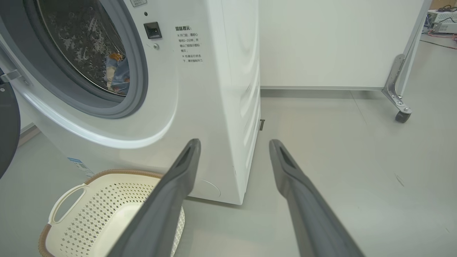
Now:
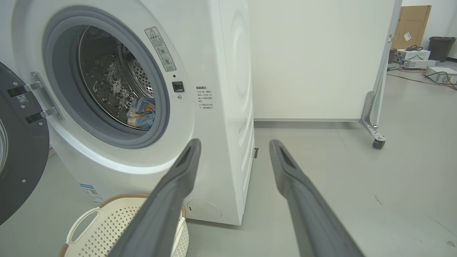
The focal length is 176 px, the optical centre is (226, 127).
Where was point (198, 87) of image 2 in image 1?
[178, 27]
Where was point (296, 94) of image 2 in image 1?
[312, 56]
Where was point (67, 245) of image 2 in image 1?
[49, 225]
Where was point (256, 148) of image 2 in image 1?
[262, 120]
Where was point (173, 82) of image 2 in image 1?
[146, 25]
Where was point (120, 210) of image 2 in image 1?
[109, 186]
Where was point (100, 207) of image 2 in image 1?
[87, 183]
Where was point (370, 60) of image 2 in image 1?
[405, 14]
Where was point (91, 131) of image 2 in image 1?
[63, 98]
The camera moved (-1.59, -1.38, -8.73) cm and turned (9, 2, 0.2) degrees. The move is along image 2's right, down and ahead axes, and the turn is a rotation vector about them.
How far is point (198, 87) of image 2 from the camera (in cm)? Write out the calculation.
In image 1: (178, 27)
Lens distortion: small
Corrected for the turn = (178, 27) rotated by (-9, -2, -0.2) degrees = (175, 60)
Disparity in y = 60 - 87 = -27 px
Pixels from centre = 60 - 127 = -67 px
Depth = (focal length * move down - pixels from centre * move ahead) / disparity = (176 * (-1.38) - (-67) * (-8.73)) / (-27) = (-242.88 - 584.91) / (-27) = -827.79 / (-27) = 30.7 cm
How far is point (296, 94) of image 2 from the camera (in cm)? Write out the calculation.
In image 1: (312, 56)
Lens distortion: small
Corrected for the turn = (312, 56) rotated by (-9, -2, -0.2) degrees = (300, 87)
Disparity in y = 87 - 94 = -7 px, too small to triangulate
Depth by eye ≈ 87.1 cm
